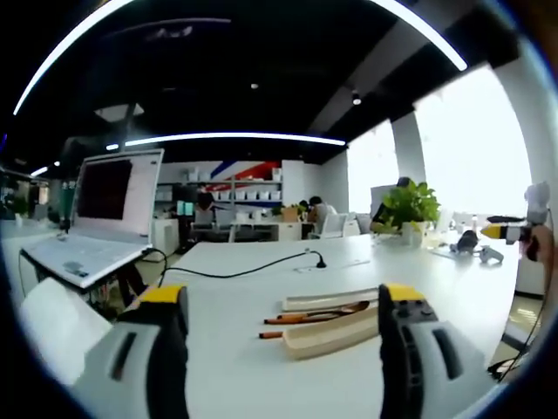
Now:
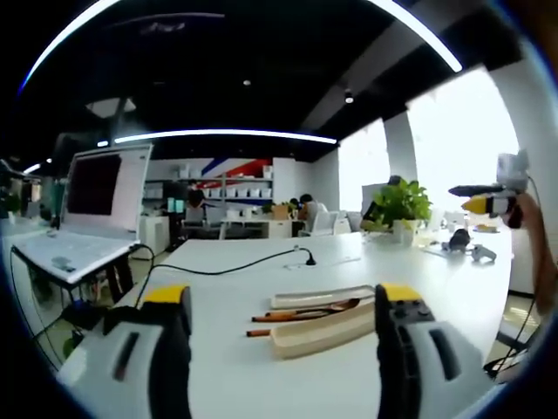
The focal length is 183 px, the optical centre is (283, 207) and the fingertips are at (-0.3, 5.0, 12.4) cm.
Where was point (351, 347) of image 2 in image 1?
[362, 348]
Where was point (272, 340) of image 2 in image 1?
[284, 342]
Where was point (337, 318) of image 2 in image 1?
[348, 320]
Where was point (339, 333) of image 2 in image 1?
[350, 335]
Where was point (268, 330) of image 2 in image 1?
[280, 332]
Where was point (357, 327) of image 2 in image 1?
[367, 329]
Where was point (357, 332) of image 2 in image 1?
[368, 333]
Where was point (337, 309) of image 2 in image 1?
[348, 311]
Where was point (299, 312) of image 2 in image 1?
[310, 315]
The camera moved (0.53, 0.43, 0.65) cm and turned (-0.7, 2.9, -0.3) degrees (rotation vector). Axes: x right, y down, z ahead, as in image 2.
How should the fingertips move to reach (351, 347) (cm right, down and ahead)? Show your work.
In image 1: (362, 348)
Lens distortion: too large to triangulate
Depth ≈ 18.9 cm
Right of the camera ≈ 9.7 cm
Down from the camera ≈ 20.0 cm
From the fingertips = (right, down, depth) − fingertips = (9.7, 20.0, 18.9) − (-0.3, 5.0, 12.4) = (10.0, 15.0, 6.5) cm
Between the fingers? no
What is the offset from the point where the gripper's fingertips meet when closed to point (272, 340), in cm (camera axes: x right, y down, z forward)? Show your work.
In image 1: (284, 342)
Lens distortion: too large to triangulate
Depth ≈ 20.1 cm
Right of the camera ≈ -1.6 cm
Down from the camera ≈ 18.3 cm
From the fingertips = (right, down, depth) − fingertips = (-1.6, 18.3, 20.1) − (-0.3, 5.0, 12.4) = (-1.3, 13.3, 7.7) cm
Between the fingers? no
